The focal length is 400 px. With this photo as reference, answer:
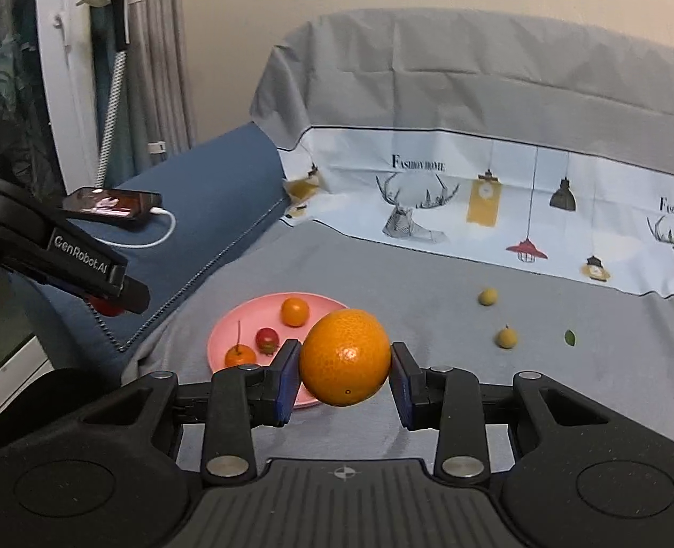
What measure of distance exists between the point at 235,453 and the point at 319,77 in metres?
0.867

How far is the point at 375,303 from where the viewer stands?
0.591 metres

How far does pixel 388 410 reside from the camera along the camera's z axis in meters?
0.424

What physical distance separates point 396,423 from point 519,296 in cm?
30.7

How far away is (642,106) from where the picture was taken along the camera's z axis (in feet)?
1.971

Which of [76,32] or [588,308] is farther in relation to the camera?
[76,32]

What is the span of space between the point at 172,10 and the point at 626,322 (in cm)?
136.7

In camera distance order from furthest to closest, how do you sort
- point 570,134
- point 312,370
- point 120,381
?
point 570,134, point 120,381, point 312,370

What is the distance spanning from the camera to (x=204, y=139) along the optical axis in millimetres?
1238

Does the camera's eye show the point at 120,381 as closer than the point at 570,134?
Yes

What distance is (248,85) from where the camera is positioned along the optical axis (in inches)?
42.43

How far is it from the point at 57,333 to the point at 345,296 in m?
0.408

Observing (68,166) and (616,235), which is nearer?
(616,235)

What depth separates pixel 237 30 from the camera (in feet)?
3.255

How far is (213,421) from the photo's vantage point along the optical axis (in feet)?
0.240

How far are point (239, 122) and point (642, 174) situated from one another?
43.57 inches

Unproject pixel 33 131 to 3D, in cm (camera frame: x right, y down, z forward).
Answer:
(-152.8, -68.9, 148.0)

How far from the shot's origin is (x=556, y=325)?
0.521 metres

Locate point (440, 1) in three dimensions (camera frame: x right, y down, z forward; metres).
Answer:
(0.240, -0.638, 0.762)

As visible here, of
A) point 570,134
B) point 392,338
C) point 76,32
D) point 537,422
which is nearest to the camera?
point 537,422

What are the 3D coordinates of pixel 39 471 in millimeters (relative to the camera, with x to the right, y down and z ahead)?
(-50, 34, 47)

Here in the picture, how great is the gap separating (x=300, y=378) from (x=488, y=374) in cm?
39.2

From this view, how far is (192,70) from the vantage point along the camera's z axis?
111.4cm
